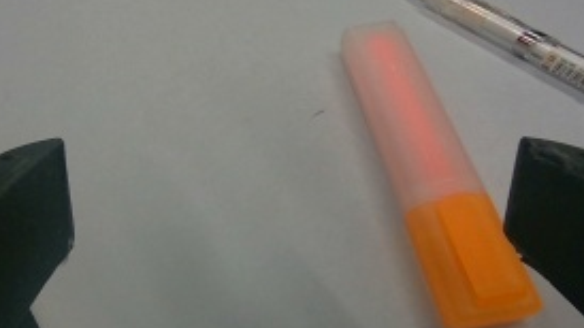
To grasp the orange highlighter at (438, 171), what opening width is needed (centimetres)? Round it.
Something like 3 cm.
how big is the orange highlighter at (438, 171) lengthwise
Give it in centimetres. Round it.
12 cm.
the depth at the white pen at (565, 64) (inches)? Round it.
It's 7 in away.
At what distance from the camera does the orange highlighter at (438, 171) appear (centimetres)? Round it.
That's 15 cm.
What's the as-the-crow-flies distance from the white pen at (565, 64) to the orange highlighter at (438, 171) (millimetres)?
Straight line: 80 mm.
